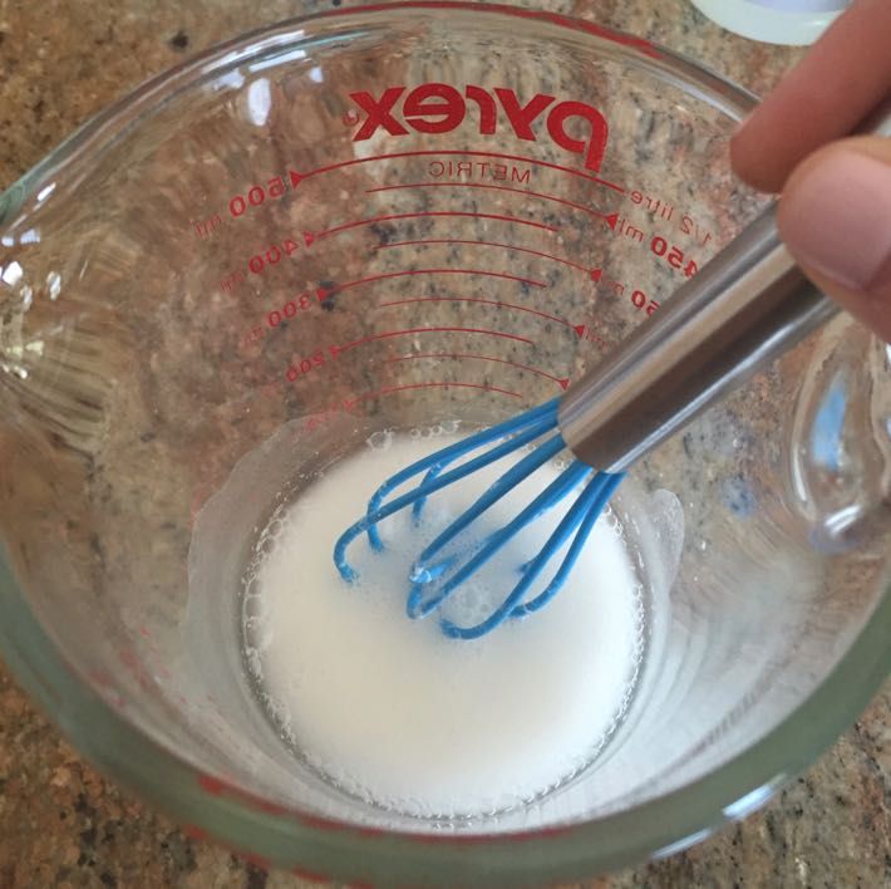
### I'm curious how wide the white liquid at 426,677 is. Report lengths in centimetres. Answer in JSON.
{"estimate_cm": 8.4}

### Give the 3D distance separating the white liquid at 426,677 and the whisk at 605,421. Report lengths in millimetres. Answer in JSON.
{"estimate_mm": 92}

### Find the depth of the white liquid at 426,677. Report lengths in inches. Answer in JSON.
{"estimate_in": 13.3}

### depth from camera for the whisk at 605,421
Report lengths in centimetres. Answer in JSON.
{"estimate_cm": 26.9}

